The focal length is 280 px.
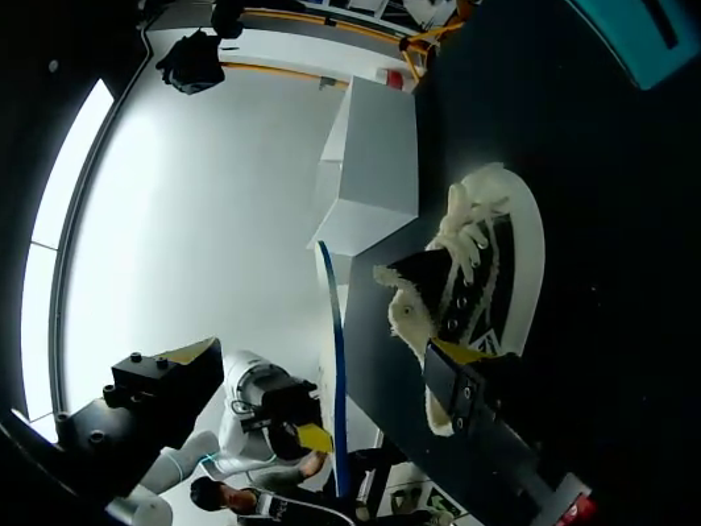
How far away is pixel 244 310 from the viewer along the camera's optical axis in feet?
4.976

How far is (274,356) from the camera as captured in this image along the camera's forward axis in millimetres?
1537

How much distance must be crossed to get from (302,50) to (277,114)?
67.1 centimetres

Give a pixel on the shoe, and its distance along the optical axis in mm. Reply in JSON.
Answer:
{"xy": [490, 261], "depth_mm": 203}

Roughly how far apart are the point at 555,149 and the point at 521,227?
8.7 centimetres

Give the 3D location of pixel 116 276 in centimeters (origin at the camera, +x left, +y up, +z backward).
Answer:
(146.7, -11.1, -129.6)

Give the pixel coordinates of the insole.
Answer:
(332, 355)

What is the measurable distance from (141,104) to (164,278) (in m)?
1.398

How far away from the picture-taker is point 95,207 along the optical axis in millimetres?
1274

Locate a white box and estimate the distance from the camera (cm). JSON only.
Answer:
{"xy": [374, 185], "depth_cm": 44.0}

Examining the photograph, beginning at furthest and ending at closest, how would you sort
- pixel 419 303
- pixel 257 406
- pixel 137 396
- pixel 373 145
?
pixel 373 145
pixel 257 406
pixel 419 303
pixel 137 396

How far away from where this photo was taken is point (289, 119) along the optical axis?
1.681m

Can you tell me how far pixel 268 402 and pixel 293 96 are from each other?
1977 mm

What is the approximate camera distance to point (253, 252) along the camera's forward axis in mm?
1562

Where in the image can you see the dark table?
(641, 261)

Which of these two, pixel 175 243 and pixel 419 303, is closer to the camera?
pixel 419 303

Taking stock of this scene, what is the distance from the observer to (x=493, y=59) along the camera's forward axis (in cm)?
26.0

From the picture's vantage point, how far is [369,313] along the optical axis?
60.5 cm

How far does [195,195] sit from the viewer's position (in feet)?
4.893

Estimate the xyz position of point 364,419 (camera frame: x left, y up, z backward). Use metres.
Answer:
(-0.112, -1.049, -1.647)

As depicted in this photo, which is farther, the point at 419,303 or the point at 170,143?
the point at 170,143
